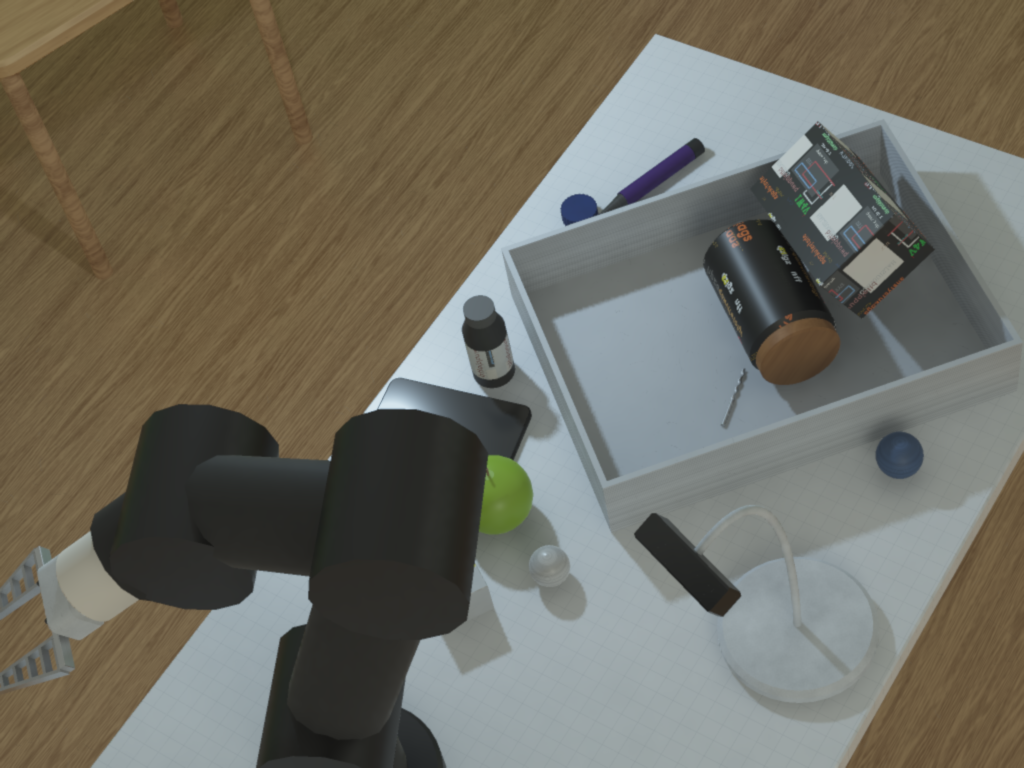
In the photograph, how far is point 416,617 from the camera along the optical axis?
1287 mm

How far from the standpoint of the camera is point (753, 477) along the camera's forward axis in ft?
5.886

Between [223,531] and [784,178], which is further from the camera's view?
[784,178]

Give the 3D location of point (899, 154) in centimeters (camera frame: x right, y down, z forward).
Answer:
(37.6, -22.3, 190.9)

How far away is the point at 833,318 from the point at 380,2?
1624 millimetres

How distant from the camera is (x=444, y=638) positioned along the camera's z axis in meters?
1.751

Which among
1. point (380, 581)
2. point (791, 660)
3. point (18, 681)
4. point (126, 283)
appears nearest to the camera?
point (380, 581)

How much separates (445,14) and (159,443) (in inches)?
74.30

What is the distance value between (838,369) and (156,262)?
4.656 feet

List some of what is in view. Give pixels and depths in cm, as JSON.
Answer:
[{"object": "cap", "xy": [578, 208], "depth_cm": 200.5}, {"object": "ball", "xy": [549, 566], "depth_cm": 173.9}]

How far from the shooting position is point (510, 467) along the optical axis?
5.820 feet

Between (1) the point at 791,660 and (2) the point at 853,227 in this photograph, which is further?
(2) the point at 853,227

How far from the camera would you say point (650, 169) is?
6.628 ft

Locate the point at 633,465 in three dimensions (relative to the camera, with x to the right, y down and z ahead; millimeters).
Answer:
(113, 76, 1827)

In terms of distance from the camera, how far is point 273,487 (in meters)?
1.348

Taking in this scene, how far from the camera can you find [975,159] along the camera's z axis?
78.35 inches

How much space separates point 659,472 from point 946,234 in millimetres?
371

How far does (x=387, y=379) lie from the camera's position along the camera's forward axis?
9.163 feet
